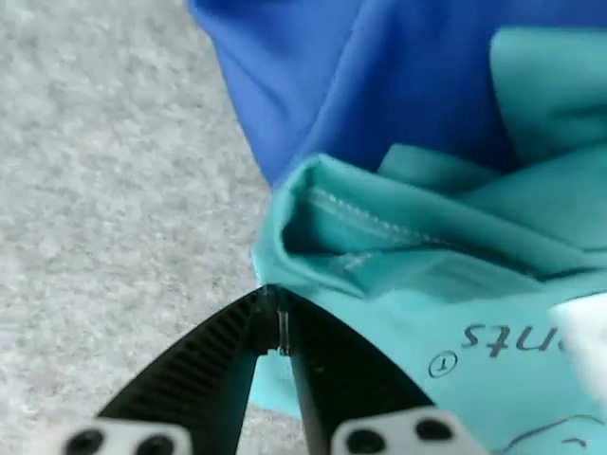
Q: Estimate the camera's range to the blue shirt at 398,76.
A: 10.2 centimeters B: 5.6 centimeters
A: A
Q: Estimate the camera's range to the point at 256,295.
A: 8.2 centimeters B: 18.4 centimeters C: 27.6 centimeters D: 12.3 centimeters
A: D
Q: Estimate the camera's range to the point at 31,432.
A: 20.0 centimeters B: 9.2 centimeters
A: A
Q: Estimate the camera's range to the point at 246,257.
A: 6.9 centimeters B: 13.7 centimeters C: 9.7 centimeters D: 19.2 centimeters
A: B
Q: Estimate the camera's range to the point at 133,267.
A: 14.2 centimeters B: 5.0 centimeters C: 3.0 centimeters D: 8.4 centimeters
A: A
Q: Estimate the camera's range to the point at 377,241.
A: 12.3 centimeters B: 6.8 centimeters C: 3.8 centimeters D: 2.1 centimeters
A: A
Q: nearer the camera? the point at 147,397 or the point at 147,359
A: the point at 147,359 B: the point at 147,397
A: B
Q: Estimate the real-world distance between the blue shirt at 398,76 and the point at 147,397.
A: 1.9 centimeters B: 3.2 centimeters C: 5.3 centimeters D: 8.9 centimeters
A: D
